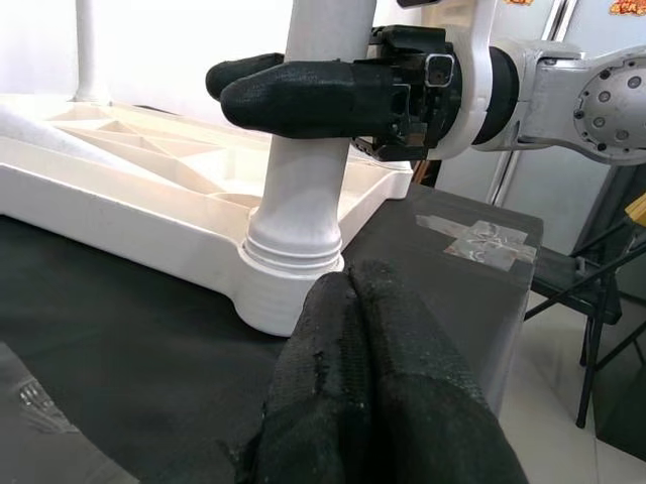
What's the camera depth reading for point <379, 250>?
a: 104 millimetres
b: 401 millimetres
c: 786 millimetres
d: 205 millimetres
b: 401 millimetres
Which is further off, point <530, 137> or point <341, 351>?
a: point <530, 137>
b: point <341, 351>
a: point <530, 137>
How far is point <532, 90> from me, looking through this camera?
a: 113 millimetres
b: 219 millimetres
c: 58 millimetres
b: 219 millimetres
